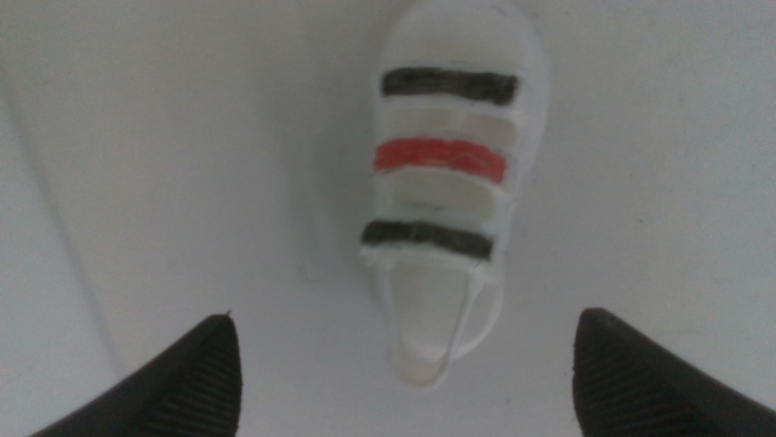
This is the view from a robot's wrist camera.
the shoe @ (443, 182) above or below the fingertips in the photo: above
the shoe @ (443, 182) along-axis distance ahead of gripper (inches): 2.0
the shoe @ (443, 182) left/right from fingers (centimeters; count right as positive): +1.2
